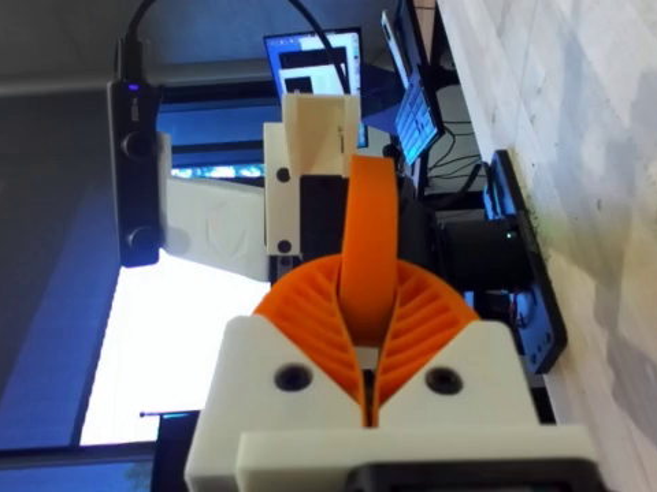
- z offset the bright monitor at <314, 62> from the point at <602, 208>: 2.27 m
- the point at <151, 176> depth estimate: 0.35 m
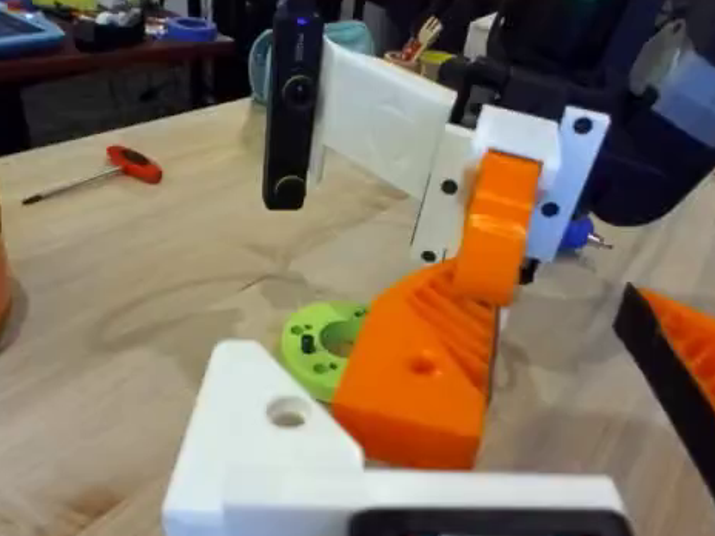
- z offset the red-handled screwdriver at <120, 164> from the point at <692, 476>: 0.22 m
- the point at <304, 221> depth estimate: 0.55 m
